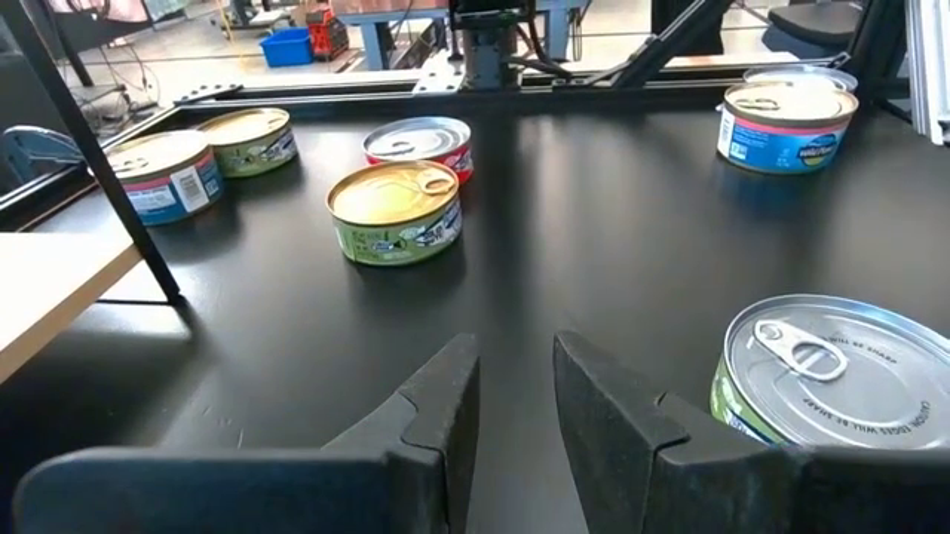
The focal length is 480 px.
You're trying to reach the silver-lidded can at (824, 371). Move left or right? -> Right
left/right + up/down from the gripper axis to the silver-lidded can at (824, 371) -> Right: 115 mm, then down: 37 mm
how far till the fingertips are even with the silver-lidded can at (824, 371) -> 53 mm
